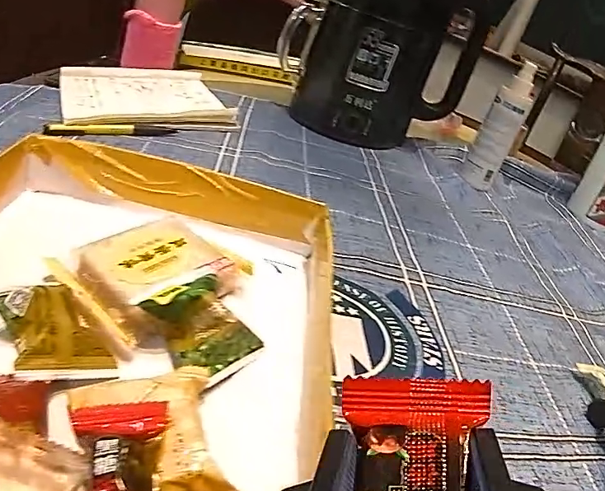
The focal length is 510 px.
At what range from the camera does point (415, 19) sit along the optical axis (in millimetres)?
546

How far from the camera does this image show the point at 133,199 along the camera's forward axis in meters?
0.346

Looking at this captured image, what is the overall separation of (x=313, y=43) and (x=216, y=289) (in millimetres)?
447

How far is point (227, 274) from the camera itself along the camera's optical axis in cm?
28.9

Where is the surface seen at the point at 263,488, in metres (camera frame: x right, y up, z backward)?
(-0.020, -0.101, -0.197)

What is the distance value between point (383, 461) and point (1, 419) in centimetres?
13.7

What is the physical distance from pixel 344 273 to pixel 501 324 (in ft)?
0.411

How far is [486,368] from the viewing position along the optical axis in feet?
1.016

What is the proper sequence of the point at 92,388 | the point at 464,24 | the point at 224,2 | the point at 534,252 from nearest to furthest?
the point at 92,388 < the point at 534,252 < the point at 464,24 < the point at 224,2

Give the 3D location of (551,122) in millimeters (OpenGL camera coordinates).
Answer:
(803, 434, -1515)

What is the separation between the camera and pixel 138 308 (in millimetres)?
234

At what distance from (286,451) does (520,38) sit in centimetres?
171.9

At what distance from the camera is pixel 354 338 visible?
0.303 metres

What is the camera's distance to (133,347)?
0.245m

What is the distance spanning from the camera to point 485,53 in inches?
62.11

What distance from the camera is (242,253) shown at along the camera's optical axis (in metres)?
0.341

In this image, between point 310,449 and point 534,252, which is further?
point 534,252

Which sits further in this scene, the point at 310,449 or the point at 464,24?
the point at 464,24

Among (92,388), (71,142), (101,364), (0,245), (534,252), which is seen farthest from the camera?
(534,252)

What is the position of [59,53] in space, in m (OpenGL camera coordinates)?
(-0.776, 0.606, -1.379)

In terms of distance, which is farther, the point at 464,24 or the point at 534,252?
the point at 464,24

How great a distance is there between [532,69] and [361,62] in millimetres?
205

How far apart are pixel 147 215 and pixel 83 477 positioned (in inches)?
9.01
